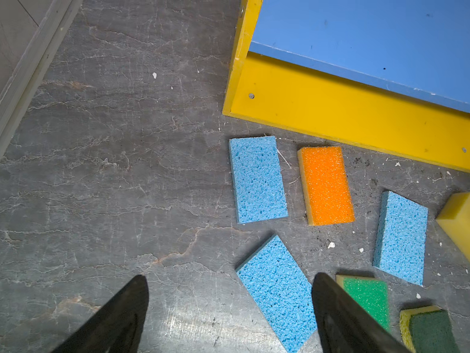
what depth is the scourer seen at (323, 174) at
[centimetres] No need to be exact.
32

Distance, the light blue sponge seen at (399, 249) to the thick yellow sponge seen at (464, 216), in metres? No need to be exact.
0.13

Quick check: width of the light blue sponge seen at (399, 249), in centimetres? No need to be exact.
8

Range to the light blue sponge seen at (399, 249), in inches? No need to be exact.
13

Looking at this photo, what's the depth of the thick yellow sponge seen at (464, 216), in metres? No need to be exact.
0.33

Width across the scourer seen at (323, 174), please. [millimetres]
73

